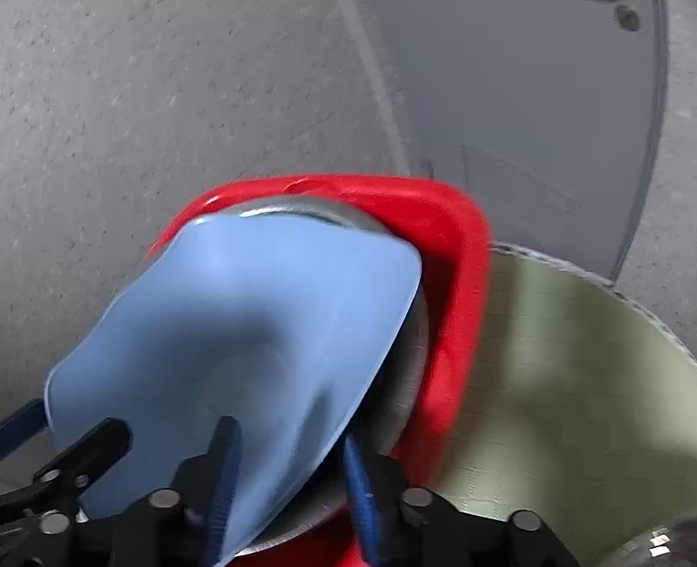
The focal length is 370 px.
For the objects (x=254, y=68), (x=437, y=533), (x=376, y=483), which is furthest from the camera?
(x=254, y=68)

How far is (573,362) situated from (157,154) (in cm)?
98.3

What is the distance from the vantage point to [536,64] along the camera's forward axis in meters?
0.610

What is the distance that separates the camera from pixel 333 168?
121.9cm

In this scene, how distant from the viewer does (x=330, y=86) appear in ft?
3.385

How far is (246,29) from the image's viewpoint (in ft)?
2.600

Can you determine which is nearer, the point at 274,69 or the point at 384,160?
the point at 274,69

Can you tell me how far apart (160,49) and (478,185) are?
0.990 meters

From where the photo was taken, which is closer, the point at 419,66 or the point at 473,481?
the point at 473,481

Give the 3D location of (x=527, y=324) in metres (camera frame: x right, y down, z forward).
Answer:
(0.126, 0.024, 0.237)

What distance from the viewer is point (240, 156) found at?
1.003 m

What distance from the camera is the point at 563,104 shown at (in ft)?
2.063

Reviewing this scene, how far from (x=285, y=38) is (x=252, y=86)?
174 mm

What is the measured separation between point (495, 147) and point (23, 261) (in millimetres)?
1323

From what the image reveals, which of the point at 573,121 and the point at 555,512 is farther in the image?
the point at 573,121

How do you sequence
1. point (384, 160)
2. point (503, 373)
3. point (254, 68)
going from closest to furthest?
point (503, 373) → point (254, 68) → point (384, 160)

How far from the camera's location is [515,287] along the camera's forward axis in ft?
0.837

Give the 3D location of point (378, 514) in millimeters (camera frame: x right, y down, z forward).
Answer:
(8, 51, 71)

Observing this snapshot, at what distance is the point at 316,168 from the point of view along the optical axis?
1183 millimetres

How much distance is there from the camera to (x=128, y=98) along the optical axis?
713 mm

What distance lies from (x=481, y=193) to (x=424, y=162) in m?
0.245

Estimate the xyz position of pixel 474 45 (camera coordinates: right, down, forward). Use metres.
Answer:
(0.319, -0.570, 0.714)

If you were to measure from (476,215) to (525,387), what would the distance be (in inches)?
4.42
